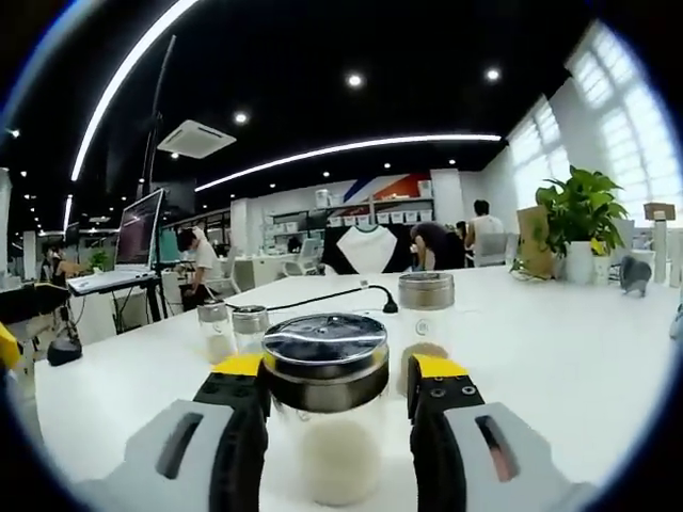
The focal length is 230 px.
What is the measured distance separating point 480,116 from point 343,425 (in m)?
4.25

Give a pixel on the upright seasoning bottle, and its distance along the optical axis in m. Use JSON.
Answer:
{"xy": [326, 411], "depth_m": 0.071}

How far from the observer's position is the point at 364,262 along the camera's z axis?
115.6 cm

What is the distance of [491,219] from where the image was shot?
2208 mm

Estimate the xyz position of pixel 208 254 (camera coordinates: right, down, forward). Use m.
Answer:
(-1.364, -0.007, 2.065)

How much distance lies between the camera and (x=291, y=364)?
7.1 centimetres

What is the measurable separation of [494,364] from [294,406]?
25.7 cm

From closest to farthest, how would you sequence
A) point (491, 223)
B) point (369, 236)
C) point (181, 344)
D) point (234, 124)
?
point (181, 344), point (369, 236), point (491, 223), point (234, 124)

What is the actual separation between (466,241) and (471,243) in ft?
0.24

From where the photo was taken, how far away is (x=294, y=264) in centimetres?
334.2

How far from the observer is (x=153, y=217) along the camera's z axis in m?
0.47

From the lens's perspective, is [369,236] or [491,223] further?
[491,223]

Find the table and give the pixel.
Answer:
(555,352)

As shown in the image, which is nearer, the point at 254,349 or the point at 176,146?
the point at 254,349

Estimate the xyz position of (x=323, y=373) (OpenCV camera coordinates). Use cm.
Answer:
(-0.5, 4.0, 6.9)

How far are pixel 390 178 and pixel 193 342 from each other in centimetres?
529.4

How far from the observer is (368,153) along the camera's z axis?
4421mm

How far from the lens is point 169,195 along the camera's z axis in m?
1.46

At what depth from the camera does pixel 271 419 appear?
0.16m
